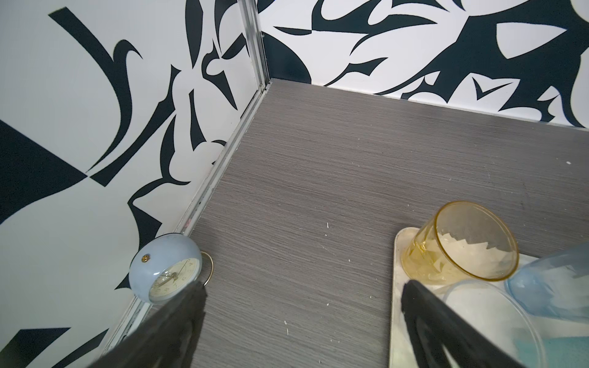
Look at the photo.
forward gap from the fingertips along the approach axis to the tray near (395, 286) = 15.2 cm
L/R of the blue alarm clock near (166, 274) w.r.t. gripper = left
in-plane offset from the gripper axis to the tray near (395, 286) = 15.1 cm right, then 19.8 cm down
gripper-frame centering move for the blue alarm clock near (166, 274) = 17.6 cm left, then 14.3 cm down
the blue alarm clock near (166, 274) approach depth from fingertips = 12.9 cm
